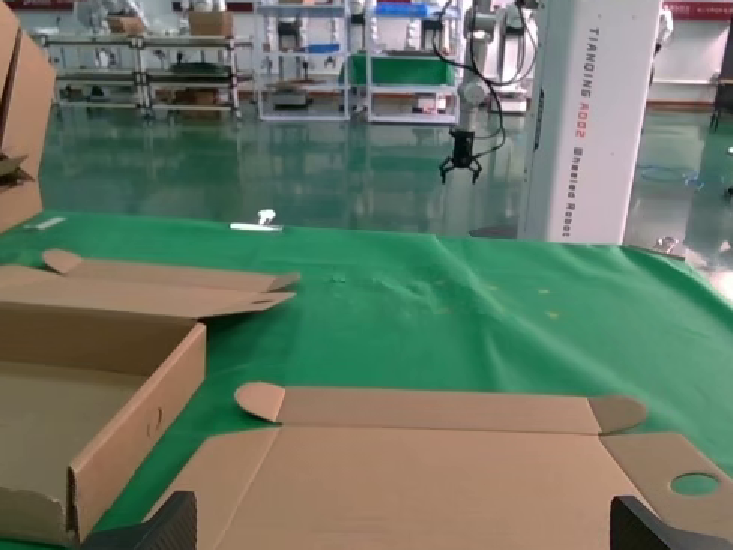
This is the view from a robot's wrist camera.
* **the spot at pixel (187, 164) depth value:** 380 centimeters
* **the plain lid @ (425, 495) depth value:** 36 centimeters
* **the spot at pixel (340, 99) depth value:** 505 centimeters
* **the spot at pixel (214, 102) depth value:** 501 centimeters
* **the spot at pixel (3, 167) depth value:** 74 centimeters
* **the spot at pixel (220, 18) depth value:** 456 centimeters
